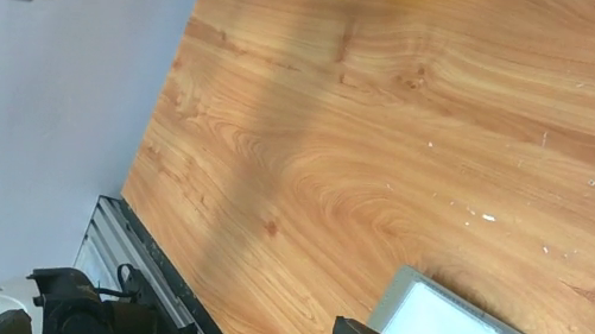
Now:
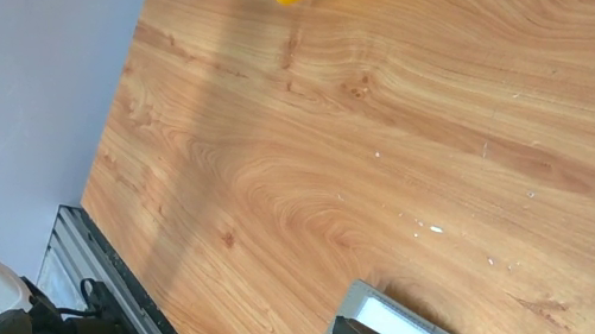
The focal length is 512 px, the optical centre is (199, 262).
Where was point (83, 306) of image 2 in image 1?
[120, 290]
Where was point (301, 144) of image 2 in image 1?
[351, 135]
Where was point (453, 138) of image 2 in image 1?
[510, 128]
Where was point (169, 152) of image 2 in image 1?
[214, 144]
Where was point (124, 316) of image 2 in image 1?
[159, 303]
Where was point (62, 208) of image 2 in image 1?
[102, 199]
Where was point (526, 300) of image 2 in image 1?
[582, 288]
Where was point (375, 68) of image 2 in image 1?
[432, 60]
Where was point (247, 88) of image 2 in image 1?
[298, 81]
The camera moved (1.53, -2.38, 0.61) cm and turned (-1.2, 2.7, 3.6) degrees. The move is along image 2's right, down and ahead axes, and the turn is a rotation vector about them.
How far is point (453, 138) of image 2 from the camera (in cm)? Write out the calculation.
Same point in image 1: (510, 128)
Lens distortion: small
With the camera's turn undone = (510, 128) rotated by (1.2, -2.7, -3.6) degrees = (471, 102)
Shift in y = 102 - 138 = -36 px
Pixels from centre = 102 - 262 = -160 px
Depth = (focal length * move down - pixels from centre * move ahead) / shift = (512 * (-2.38) - (-160) * 0.61) / (-36) = (-1218.56 - (-97.6)) / (-36) = -1120.96 / (-36) = 31.1 cm
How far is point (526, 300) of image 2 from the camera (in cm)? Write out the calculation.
Same point in image 1: (582, 288)
Lens distortion: small
With the camera's turn undone = (582, 288) rotated by (1.2, -2.7, -3.6) degrees = (546, 254)
Shift in y = 254 - 300 = -46 px
Pixels from centre = 254 - 262 = -8 px
Depth = (focal length * move down - pixels from centre * move ahead) / shift = (512 * (-2.38) - (-8) * 0.61) / (-46) = (-1218.56 - (-4.88)) / (-46) = -1213.68 / (-46) = 26.4 cm
